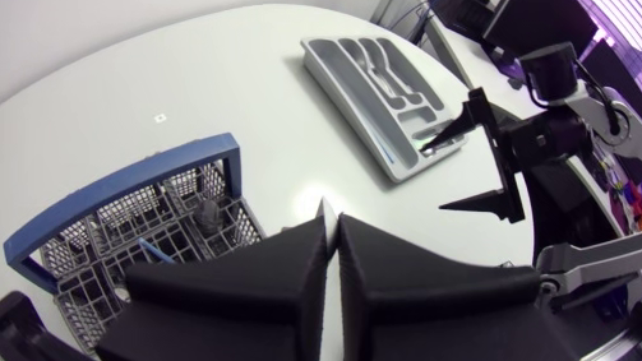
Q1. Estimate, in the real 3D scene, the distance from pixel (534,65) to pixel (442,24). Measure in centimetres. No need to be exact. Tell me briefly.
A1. Just about 112 centimeters.

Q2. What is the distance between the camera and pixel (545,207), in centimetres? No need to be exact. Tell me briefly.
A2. Depth: 179 centimeters.

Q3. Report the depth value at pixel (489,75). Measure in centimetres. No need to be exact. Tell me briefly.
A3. It's about 99 centimeters away.

